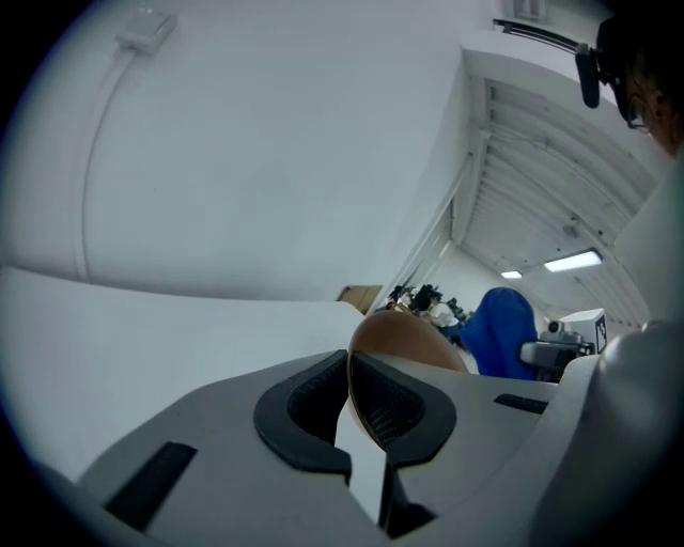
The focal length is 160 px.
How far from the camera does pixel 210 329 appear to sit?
0.268 meters

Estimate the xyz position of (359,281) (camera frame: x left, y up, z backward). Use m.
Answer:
(-0.099, -0.068, -1.103)

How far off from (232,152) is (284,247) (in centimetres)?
31.3

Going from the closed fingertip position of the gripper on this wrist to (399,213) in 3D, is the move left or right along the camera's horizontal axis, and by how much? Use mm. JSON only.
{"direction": "right", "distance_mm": 319}

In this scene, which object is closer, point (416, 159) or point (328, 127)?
point (328, 127)

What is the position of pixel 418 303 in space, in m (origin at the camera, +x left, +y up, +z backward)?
(-1.742, -0.771, -3.614)

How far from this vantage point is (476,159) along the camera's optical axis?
1.243m

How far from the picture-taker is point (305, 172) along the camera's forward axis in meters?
0.401

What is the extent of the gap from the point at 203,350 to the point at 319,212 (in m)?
0.492

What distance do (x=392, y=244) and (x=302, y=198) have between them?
824mm

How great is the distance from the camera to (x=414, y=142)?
24.13 inches

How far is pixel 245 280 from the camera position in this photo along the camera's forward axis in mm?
471

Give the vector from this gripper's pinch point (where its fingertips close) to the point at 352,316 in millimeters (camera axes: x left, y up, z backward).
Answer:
(-20, -128, -522)

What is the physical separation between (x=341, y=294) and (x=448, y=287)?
4.596 m

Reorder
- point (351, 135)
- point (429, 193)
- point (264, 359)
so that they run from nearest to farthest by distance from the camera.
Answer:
point (264, 359)
point (351, 135)
point (429, 193)

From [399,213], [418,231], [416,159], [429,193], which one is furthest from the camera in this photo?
[418,231]

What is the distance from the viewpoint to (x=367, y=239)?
84.6cm

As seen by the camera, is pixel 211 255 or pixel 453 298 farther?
pixel 453 298

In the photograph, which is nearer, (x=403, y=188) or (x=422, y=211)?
(x=403, y=188)

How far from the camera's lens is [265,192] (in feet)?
1.191

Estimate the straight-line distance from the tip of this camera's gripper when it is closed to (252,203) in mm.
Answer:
412

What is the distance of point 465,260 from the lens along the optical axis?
426.3cm

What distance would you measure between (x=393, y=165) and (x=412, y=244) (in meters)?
0.954

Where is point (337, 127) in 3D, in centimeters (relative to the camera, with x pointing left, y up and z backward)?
(2.3, 41.2, -36.9)

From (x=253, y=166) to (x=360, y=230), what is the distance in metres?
0.534

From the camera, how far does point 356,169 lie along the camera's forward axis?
0.512 meters

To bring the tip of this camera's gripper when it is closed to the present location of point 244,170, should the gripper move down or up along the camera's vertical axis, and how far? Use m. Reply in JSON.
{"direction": "up", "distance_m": 0.283}
